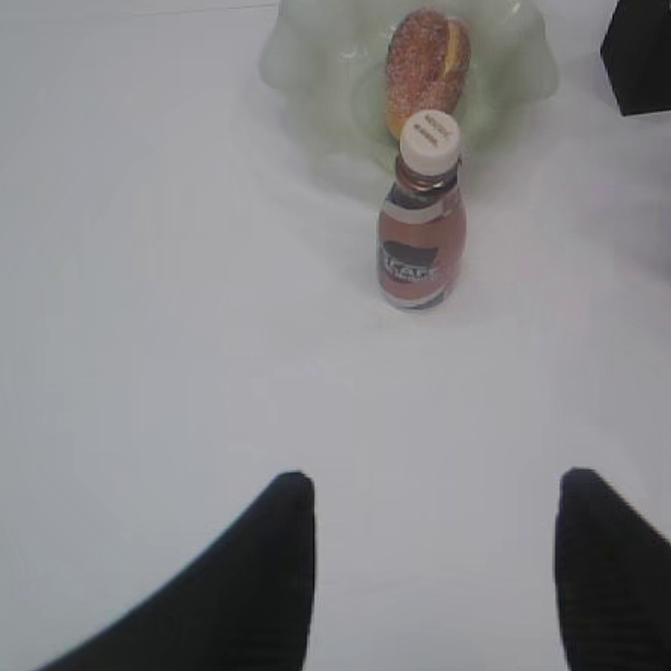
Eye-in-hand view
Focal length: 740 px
the bottle real width: 4.9 cm.
viewer distance to the bottle: 42.6 cm.
the black pen holder distance from viewpoint: 54.6 cm.
